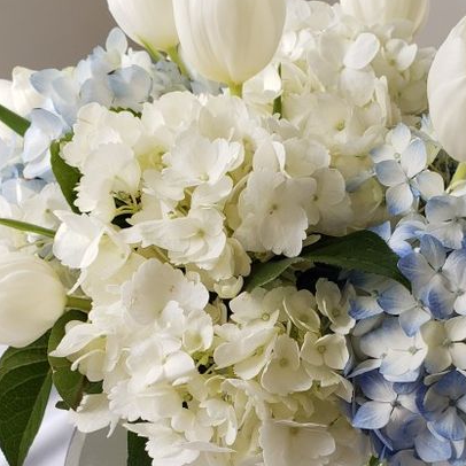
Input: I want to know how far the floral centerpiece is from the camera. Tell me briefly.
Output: The floral centerpiece appears at a camera distance of 0.675 meters.
